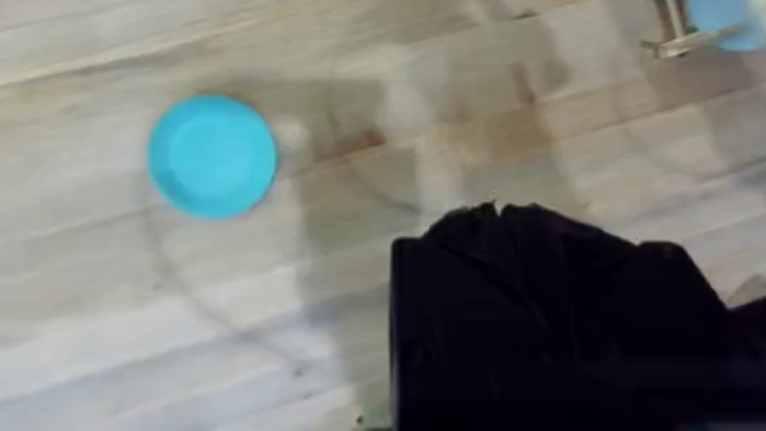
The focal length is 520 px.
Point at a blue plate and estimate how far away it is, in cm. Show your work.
Pixel: (209, 145)
Edges: (149, 156), (275, 156)
Apparent size = 275 - 149 = 126 px
Real size ≈ 11.5 cm
Depth = focal length × real size / apparent size = 520 × 11.5 / 126 = 47.5 cm
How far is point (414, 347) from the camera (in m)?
0.133
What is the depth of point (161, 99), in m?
0.484
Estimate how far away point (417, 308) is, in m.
0.141
